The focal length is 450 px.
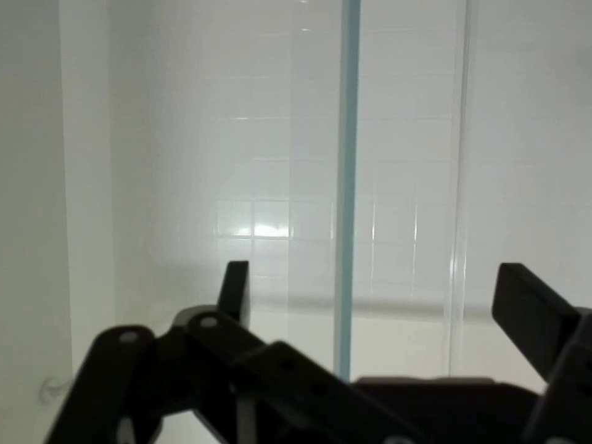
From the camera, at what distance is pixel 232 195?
50.04 inches

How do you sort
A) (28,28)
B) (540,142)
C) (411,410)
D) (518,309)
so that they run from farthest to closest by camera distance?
(540,142), (28,28), (518,309), (411,410)

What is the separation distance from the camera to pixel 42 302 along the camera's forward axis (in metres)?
0.95

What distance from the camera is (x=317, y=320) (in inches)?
50.05

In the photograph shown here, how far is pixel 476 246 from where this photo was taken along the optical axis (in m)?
1.19

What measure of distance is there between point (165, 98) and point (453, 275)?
92.0cm

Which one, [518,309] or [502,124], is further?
[502,124]

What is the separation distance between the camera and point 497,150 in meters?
1.16

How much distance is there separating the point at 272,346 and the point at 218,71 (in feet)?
4.06

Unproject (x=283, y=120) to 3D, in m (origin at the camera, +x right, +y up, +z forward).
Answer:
(-0.035, 0.275, 1.225)

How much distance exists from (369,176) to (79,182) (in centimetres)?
74.3

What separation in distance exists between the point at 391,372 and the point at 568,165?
70.3 cm

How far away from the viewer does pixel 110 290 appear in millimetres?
1287

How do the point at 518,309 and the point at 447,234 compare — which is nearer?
the point at 518,309

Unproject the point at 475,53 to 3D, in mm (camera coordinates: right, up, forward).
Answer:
(448, 423, 1144)

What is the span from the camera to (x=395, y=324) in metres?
1.24

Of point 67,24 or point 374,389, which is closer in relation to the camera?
point 374,389

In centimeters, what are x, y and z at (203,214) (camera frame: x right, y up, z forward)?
(-26.4, 2.0, 128.9)

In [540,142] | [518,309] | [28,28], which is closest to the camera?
[518,309]

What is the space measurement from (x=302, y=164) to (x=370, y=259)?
318 millimetres

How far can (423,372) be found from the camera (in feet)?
4.08

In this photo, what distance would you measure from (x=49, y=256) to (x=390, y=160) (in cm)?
84.0

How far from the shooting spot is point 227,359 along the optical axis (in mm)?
100
